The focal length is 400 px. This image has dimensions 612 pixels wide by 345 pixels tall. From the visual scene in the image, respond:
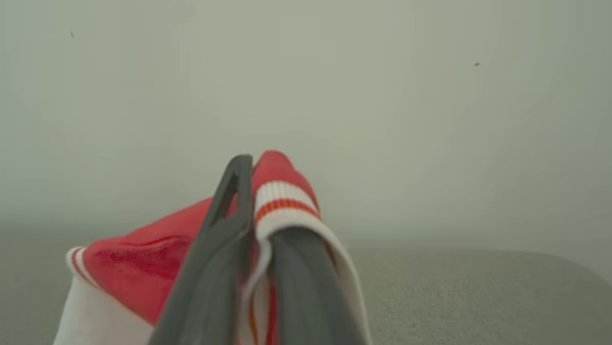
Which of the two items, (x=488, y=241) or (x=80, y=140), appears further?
(x=488, y=241)

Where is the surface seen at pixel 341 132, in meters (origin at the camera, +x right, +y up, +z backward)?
(0.054, 0.063, -0.620)

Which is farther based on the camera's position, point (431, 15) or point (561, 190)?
point (561, 190)

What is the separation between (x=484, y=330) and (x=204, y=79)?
1.544 ft

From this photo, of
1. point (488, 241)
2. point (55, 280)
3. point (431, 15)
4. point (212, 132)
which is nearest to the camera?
point (55, 280)

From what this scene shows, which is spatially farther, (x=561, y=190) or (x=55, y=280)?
(x=561, y=190)

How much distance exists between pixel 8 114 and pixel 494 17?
75.5cm

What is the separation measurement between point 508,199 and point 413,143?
192 mm

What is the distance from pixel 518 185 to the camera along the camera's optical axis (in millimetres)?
661

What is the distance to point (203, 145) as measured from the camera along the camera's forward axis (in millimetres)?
632

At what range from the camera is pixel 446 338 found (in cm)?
38.1

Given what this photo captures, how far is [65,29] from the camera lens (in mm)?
542

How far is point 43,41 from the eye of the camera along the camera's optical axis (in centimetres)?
55.0

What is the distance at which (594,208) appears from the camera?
2.226ft

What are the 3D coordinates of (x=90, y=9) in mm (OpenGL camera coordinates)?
(-307, 233, -529)

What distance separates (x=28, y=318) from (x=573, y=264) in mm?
615

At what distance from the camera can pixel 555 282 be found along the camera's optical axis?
47.1cm

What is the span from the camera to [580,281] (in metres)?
0.48

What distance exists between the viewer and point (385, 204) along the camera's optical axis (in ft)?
2.23

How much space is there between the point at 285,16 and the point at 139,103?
0.861 feet

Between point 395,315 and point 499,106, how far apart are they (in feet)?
1.20

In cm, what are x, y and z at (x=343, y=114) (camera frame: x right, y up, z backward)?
(5.7, 9.0, -60.5)

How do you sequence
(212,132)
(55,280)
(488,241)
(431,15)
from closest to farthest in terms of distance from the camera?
(55,280), (431,15), (212,132), (488,241)
